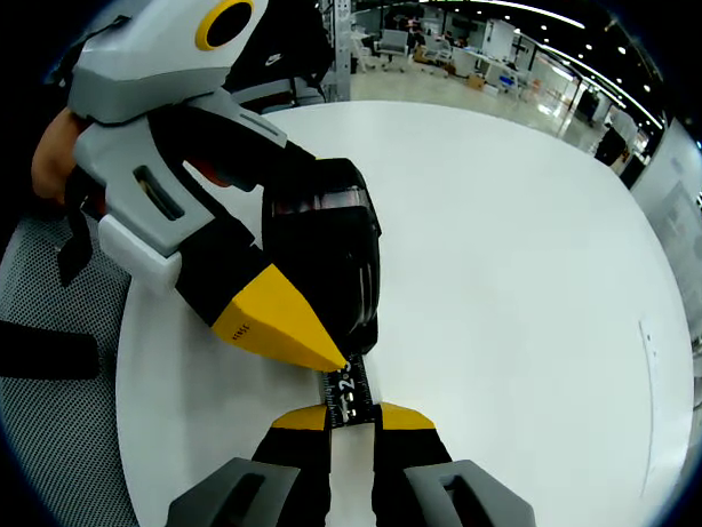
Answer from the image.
measured depth of pixel (460, 380) ... 12.6 cm.
depth diff pixel (553, 343) - pixel (177, 186) ... 6.6 cm.
distance camera to pixel (363, 113) ... 31.6 cm.
depth of pixel (544, 300) ... 15.5 cm.
range to pixel (476, 391) ... 12.1 cm.
distance from camera to pixel (359, 125) ... 29.1 cm.
